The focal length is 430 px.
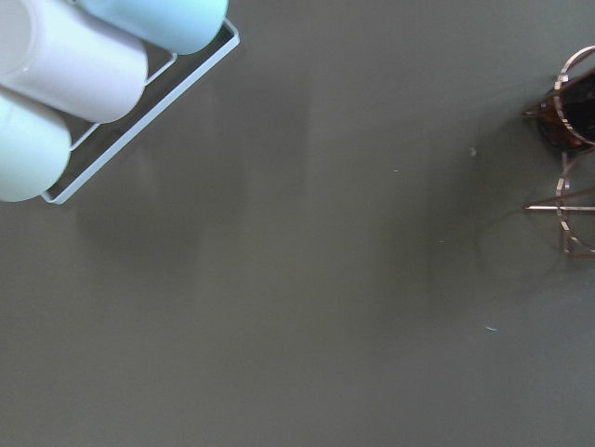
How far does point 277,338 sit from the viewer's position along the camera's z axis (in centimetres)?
39.0

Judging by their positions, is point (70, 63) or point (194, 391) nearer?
point (70, 63)

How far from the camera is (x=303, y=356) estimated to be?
0.388 meters

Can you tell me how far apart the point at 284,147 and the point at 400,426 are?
0.271 meters

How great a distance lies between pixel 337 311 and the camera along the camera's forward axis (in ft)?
1.283

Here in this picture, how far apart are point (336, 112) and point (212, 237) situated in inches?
6.46

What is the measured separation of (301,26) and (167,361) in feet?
1.098

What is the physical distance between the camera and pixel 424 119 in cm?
40.4

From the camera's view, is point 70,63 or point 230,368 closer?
point 70,63

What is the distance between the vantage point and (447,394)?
1.262ft

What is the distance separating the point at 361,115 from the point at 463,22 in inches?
5.27

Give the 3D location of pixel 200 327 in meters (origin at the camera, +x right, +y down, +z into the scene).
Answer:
(-0.088, 0.091, 0.391)

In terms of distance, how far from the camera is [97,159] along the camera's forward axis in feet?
1.314

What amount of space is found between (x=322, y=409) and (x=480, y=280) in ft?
0.601

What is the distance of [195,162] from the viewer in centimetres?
40.3

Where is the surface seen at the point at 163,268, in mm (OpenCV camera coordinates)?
(-123, 39, 395)

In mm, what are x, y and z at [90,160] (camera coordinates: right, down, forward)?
(-192, -61, 401)

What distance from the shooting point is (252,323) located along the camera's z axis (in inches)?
15.38

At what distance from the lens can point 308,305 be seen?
1.285 ft

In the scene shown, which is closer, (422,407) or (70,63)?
(70,63)

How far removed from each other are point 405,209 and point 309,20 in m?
0.201
